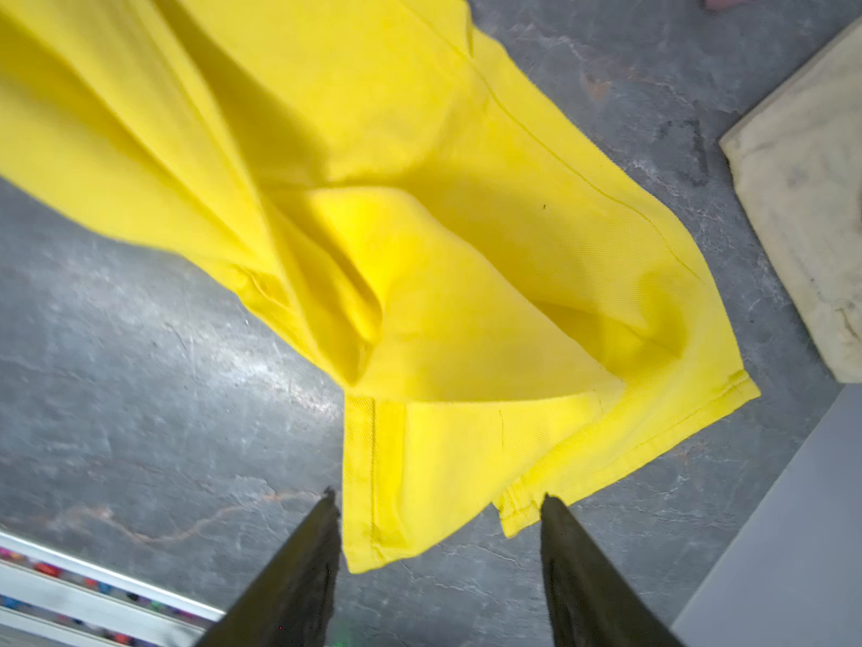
Versus the cream glove near (833, 151), is the big bright-yellow soft cloth trousers near (331, 146) further right or further left in the image?
[A] right
[B] left
B
If the gripper travels 10 centimetres the way it's pointing, do its fingertips pass the point level with the cream glove near (833, 151)?
[A] No
[B] Yes
A
